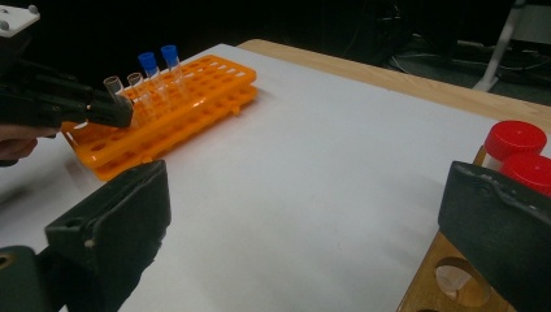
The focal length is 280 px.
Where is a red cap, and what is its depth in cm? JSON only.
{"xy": [515, 137], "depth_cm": 12.8}
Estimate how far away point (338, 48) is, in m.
1.557
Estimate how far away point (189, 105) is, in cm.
35.4
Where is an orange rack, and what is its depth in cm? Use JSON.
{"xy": [112, 148], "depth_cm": 30.1}
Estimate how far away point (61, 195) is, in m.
0.326
